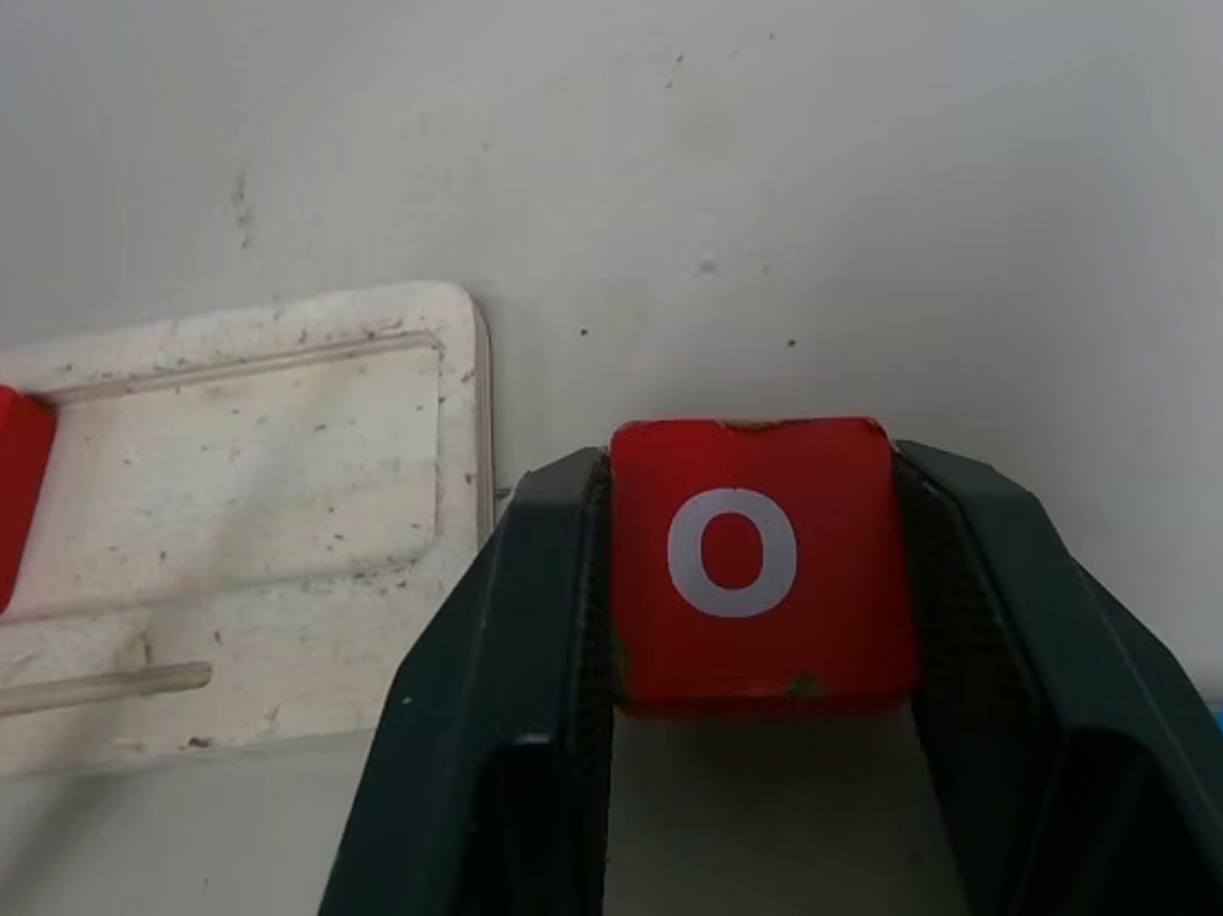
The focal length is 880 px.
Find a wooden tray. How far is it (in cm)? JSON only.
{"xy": [297, 560], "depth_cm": 10.6}
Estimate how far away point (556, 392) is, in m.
0.11
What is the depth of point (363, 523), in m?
0.11
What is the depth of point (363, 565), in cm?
10.5
